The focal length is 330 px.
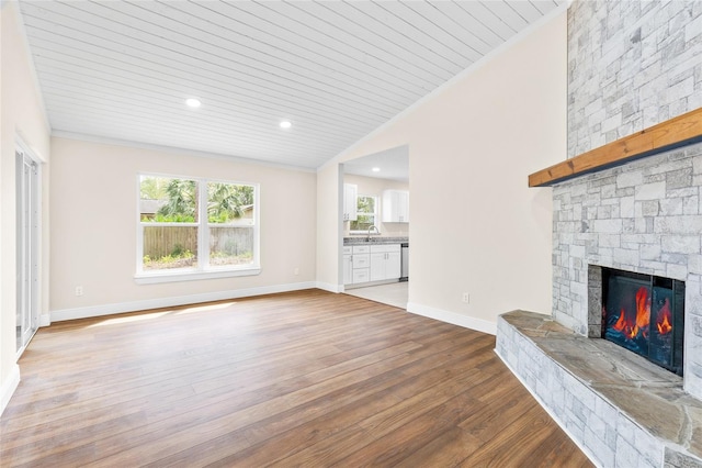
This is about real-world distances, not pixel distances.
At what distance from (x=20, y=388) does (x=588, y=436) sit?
371 cm

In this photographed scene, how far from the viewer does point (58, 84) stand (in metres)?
3.26

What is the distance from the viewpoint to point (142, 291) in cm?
475

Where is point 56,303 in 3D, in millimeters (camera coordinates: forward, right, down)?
(4137, -3701, 875)

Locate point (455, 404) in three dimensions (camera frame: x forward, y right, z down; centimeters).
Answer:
(219, 70, 113)

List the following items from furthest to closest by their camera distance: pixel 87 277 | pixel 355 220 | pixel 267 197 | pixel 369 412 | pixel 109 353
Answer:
pixel 355 220 > pixel 267 197 > pixel 87 277 > pixel 109 353 > pixel 369 412

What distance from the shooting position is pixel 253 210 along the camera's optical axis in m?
5.90

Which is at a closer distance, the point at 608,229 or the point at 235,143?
the point at 608,229

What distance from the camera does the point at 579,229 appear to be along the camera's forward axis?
265 centimetres

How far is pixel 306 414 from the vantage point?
2076 mm

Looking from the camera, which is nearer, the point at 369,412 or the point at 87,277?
the point at 369,412

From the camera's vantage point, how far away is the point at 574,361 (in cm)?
205

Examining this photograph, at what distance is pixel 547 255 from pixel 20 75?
4.73 m

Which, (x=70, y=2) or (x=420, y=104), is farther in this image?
(x=420, y=104)

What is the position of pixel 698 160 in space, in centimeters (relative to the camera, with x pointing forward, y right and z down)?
(166, 175, -37)

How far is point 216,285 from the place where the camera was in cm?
543

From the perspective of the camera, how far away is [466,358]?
295 centimetres

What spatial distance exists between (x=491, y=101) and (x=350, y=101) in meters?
1.69

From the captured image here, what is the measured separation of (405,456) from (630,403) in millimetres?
1117

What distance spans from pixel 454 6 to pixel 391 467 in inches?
137

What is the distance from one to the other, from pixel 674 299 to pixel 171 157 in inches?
226

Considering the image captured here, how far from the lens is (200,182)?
5293 millimetres

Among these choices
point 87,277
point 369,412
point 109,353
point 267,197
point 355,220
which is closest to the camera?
point 369,412
